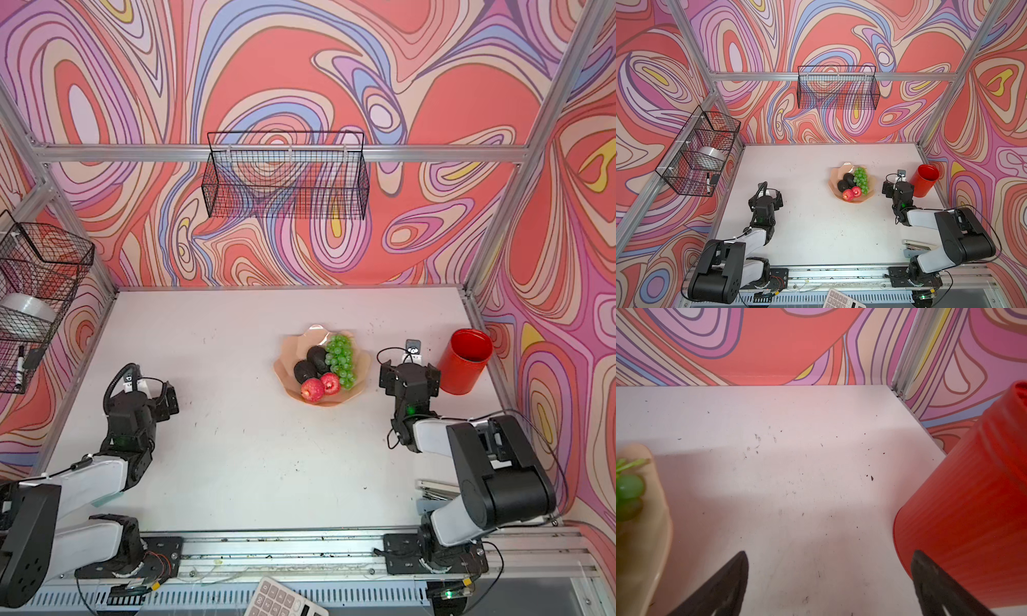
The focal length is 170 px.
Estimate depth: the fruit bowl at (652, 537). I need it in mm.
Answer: 133 millimeters
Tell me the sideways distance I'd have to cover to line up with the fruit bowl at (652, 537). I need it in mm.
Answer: left: 133 millimeters
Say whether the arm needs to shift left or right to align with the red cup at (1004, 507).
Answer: right
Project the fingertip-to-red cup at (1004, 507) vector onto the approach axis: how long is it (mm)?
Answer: 7 millimeters
